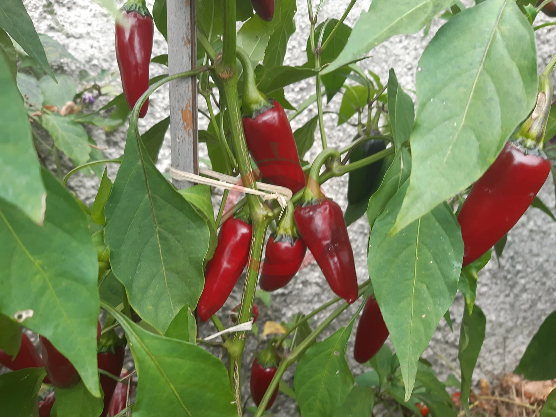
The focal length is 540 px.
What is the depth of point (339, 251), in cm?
32.6
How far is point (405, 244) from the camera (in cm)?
25.7
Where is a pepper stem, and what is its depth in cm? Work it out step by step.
Location: (251, 89)
Opposite edges: (238, 47), (256, 116)
Apparent size = √((256 - 238)² + (116 - 47)²) = 71 px
True size ≈ 4.1 cm
Depth = focal length × true size / apparent size = 540 × 4.1 / 71 = 31.2 cm
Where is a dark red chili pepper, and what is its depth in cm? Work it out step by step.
Location: (269, 135)
Opposite edges: (237, 53), (294, 192)
Apparent size = √((294 - 237)² + (192 - 53)²) = 150 px
True size ≈ 8.7 cm
Depth = focal length × true size / apparent size = 540 × 8.7 / 150 = 31.3 cm
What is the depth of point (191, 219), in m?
0.26
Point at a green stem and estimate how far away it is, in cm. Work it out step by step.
Location: (90, 164)
Opposite edges: (64, 177), (121, 157)
Apparent size = √((121 - 64)² + (177 - 157)²) = 60 px
True size ≈ 3.5 cm
Depth = focal length × true size / apparent size = 540 × 3.5 / 60 = 31.5 cm
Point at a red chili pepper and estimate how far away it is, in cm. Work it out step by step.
Location: (501, 197)
Opposite edges: (463, 265), (533, 150)
Apparent size = √((533 - 463)² + (265 - 150)²) = 135 px
True size ≈ 6.5 cm
Depth = focal length × true size / apparent size = 540 × 6.5 / 135 = 26.0 cm
